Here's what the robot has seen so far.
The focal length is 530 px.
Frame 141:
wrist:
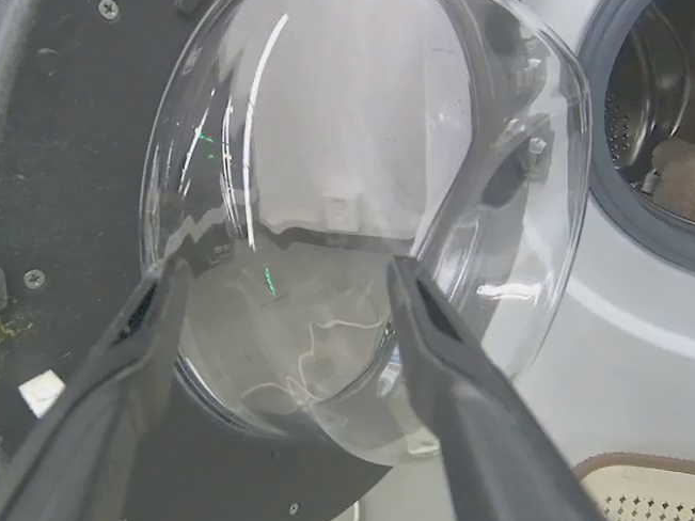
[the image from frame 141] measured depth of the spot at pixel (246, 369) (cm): 25.9
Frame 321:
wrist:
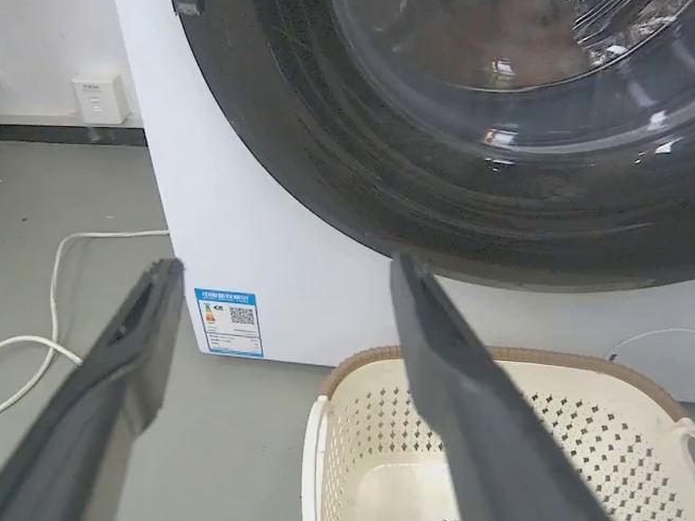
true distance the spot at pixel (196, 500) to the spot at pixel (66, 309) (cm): 36.8
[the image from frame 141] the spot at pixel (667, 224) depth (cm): 53.0
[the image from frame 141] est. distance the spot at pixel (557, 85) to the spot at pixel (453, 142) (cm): 7.4
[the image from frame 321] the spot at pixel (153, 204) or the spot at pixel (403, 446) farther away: spot at pixel (153, 204)
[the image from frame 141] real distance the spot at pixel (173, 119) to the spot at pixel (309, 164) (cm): 6.7
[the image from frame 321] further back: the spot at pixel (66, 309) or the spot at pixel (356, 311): spot at pixel (66, 309)
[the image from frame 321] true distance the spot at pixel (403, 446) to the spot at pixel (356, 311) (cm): 14.9
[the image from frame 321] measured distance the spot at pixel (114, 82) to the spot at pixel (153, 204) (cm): 28.7
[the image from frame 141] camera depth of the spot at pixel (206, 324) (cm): 24.4
